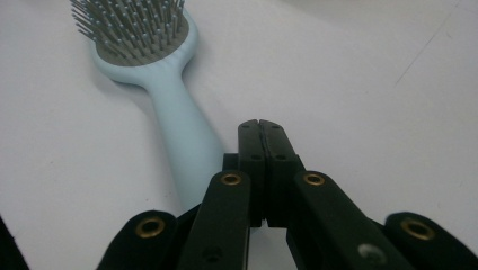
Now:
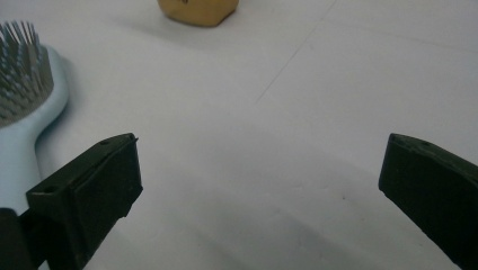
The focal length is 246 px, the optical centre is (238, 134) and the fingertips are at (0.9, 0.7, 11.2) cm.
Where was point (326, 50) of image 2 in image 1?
[466, 41]
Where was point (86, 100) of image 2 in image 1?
[211, 51]
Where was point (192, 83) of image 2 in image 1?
[320, 53]
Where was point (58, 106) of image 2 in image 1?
[195, 50]
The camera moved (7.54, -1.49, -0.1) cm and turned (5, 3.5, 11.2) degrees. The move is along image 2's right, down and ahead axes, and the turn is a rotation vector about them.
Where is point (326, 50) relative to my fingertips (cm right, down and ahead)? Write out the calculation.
Same point in image 1: (466, 41)
Lens distortion: small
Without the rotation = (466, 41) rotated by (-5, -3.5, -11.2) degrees = (414, 31)
Disparity in x = 414 - 326 = 88 px
Pixels from centre = 414 - 238 = 176 px
Depth = (focal length * move right - pixels from centre * move ahead) / disparity = (246 * 7.54 - 176 * (-0.1)) / 88 = (1854.84 - (-17.6)) / 88 = 1872.44 / 88 = 21.3 cm
Right of the camera ≈ 7.6 cm
Down from the camera ≈ -7.4 cm
Offset = (right, down, depth) - fingertips = (7.6, -7.4, 21.3) - (0.9, 0.7, 11.2) = (6.7, -8.1, 10.1) cm
Between the fingers? no
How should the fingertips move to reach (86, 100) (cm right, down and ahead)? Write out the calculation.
Same point in image 1: (211, 51)
Lens distortion: small
Without the rotation = (211, 51) rotated by (-5, -3.5, -11.2) degrees = (183, 82)
Disparity in x = 183 - 86 = 97 px
Pixels from centre = 183 - 238 = -55 px
Depth = (focal length * move right - pixels from centre * move ahead) / disparity = (246 * 7.54 - (-55) * (-0.1)) / 97 = (1854.84 - 5.5) / 97 = 1849.34 / 97 = 19.1 cm
Right of the camera ≈ -12.0 cm
Down from the camera ≈ -2.7 cm
Offset = (right, down, depth) - fingertips = (-12.0, -2.7, 19.1) - (0.9, 0.7, 11.2) = (-12.9, -3.4, 7.9) cm
Between the fingers? no
